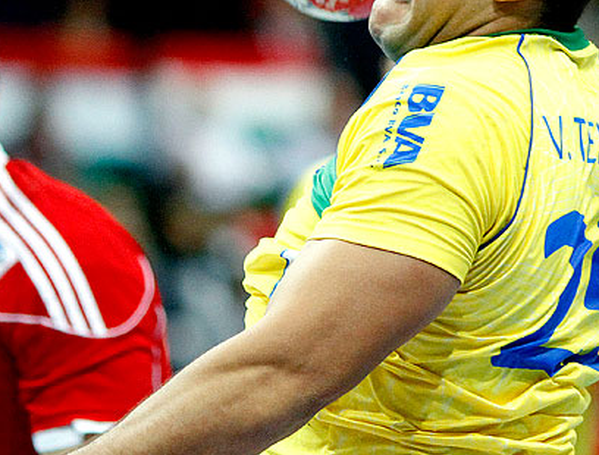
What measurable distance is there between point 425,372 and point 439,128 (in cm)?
45

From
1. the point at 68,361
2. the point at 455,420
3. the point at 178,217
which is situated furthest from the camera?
the point at 178,217

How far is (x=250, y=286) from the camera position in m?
4.48

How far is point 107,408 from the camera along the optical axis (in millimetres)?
5449

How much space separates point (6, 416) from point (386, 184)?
2.23 m

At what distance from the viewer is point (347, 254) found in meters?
3.68

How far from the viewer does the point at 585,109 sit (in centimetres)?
430

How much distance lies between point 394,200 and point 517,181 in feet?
0.95

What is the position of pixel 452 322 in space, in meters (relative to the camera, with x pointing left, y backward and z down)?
(-0.22, -4.06, 0.14)

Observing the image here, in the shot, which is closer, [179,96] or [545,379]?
[545,379]

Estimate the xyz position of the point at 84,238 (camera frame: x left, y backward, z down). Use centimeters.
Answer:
(45, -582, 2)

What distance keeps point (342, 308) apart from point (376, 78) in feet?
21.9

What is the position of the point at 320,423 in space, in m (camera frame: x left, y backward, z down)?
(-0.03, -4.29, 0.30)

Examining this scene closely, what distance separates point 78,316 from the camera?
553cm

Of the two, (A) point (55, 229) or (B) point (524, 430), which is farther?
(A) point (55, 229)

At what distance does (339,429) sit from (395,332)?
1.86 feet

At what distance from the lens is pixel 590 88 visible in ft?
14.6

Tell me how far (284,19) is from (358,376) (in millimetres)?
23683

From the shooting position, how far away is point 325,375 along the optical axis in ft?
11.9

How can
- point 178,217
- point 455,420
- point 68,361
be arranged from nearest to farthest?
point 455,420, point 68,361, point 178,217

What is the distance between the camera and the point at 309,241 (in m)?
3.82

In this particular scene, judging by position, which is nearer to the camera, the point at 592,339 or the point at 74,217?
the point at 592,339

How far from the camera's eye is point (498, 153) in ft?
12.8
